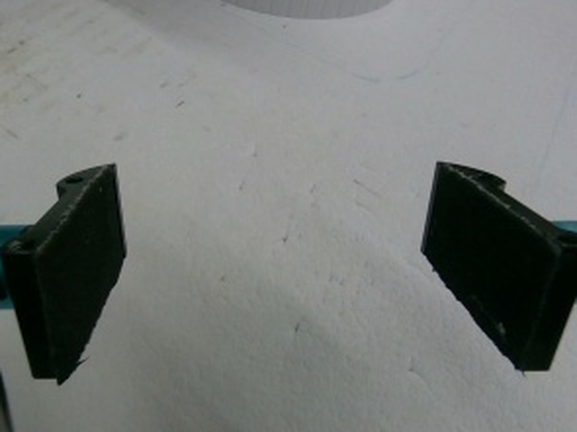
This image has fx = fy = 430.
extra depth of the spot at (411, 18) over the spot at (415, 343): 12.4 centimeters.
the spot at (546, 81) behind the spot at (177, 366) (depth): 12.7 centimeters.
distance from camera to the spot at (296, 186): 17.0 centimeters.
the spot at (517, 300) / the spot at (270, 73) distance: 16.1 centimeters.
